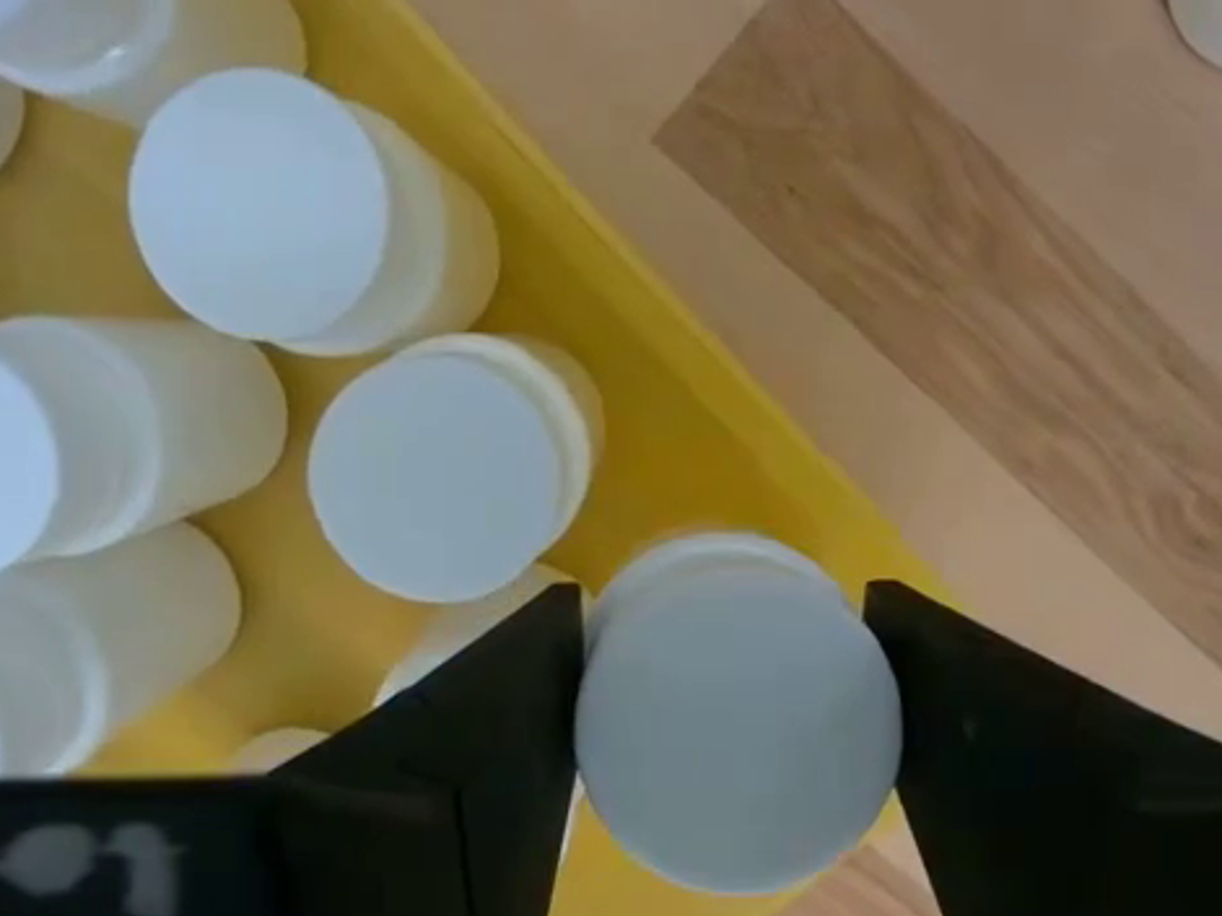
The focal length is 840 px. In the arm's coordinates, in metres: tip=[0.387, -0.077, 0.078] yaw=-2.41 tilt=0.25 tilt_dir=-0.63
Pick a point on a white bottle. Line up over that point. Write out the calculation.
White bottle: pixel (732, 707)
Going straight down, the gripper lands at: (735, 622)
Offset right in the picture ≈ -0.001 m
Offset up in the picture ≈ -0.004 m
Picture right, in the arm's axes = (cos(yaw), sin(yaw)) = (cos(-2.41), sin(-2.41)) = (-0.744, -0.668)
Picture up, in the arm's axes = (-sin(yaw), cos(yaw)) = (0.668, -0.744)
Move = offset right * picture right + offset up * picture up = -0.001 * (-0.744, -0.668) + (-0.004) * (0.668, -0.744) = (-0.002, 0.004) m
Goal = tip + move = (0.387, -0.077) + (-0.002, 0.004) = (0.385, -0.073) m
Distance to move = sqrt((-0.002)^2 + 0.004^2) = 0.004 m
Lined up already (within 0.02 m)? 0.004 < 0.02, so yes
